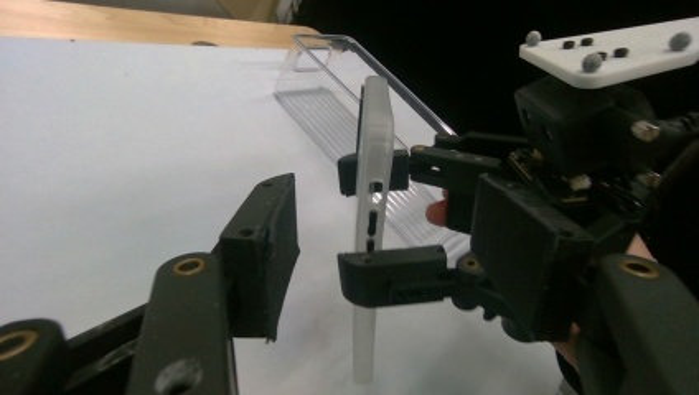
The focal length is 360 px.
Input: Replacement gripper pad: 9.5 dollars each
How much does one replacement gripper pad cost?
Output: 9.5 dollars
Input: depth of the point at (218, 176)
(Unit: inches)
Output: 11.6
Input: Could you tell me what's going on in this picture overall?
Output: A black mechanical gripper is holding a slim, upright object that looks like a phone in a translucent cover. Behind it is a clear plastic container on a pale table, and more black gripper fingers reach in from the near edge of the view. Part of a person's hand shows behind the gripper on the right.
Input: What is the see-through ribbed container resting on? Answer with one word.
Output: Table
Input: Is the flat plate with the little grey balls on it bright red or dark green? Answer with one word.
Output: White
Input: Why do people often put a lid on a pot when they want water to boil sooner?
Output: The lid traps heat and steam, so the water warms up faster.
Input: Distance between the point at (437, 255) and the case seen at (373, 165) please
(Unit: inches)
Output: 1.6
